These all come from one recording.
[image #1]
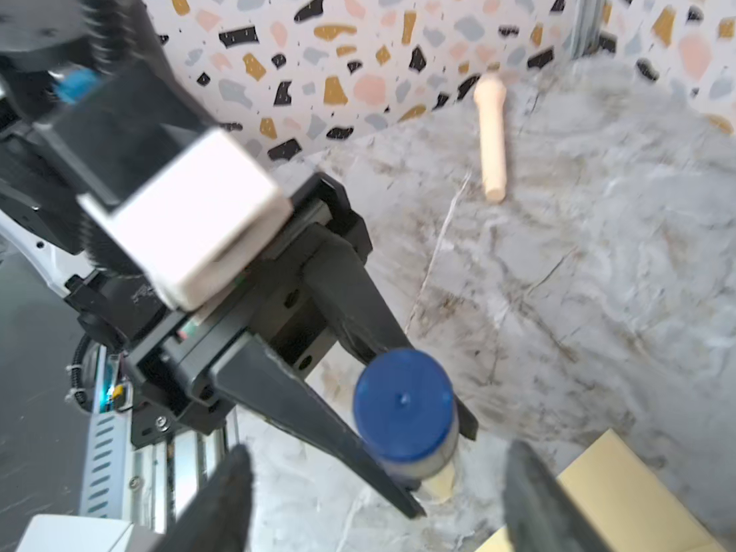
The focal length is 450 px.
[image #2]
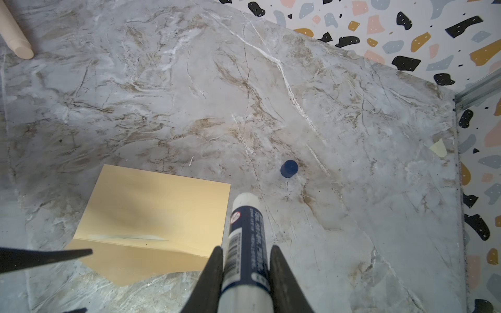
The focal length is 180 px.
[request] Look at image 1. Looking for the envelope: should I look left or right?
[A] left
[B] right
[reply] [B] right
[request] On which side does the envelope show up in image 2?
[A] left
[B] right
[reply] [A] left
